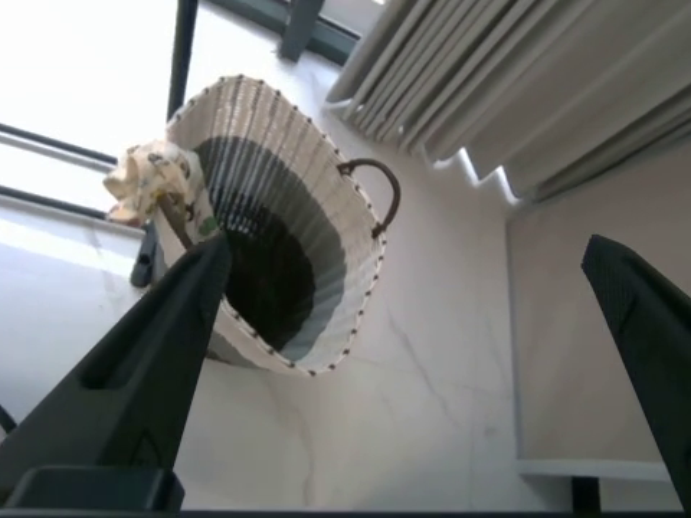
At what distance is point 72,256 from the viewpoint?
100.8 centimetres

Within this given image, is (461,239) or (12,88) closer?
(12,88)

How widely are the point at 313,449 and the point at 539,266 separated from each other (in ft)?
2.87

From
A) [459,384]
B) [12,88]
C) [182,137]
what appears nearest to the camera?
[182,137]

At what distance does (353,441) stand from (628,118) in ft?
3.74

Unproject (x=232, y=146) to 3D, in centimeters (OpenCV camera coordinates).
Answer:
(-21.7, -21.8, 91.1)

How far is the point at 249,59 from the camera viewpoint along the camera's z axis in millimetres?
1319

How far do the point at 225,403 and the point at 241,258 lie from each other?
12.91 inches

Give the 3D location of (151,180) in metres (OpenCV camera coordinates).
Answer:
(-0.244, -0.099, 0.601)

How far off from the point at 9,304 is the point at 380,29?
40.02 inches

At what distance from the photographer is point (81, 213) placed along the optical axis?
1.04 m

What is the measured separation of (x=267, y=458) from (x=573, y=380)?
2.739ft

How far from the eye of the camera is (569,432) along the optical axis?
121.9 centimetres

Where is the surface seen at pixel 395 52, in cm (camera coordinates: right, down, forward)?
(12.8, -52.7, 118.0)

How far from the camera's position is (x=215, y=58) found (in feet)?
4.19

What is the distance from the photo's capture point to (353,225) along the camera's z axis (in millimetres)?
880

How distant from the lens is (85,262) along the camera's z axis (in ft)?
3.33

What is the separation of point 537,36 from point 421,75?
0.965ft

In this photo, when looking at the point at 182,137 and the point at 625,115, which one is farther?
the point at 625,115

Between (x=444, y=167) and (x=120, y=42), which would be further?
(x=444, y=167)

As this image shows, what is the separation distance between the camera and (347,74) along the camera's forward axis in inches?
50.50

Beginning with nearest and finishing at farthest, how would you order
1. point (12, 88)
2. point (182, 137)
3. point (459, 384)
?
point (182, 137) → point (12, 88) → point (459, 384)

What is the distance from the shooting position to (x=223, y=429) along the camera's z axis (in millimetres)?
1036
